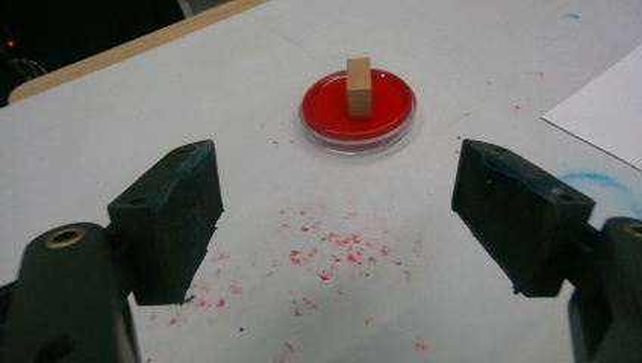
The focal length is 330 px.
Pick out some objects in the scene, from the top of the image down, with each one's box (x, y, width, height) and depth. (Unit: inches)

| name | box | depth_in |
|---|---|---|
| white paper sheet | [544, 45, 98, 124] | 8.2 |
| wooden block | [347, 57, 25, 61] | 8.0 |
| red petri dish | [300, 70, 115, 83] | 8.8 |

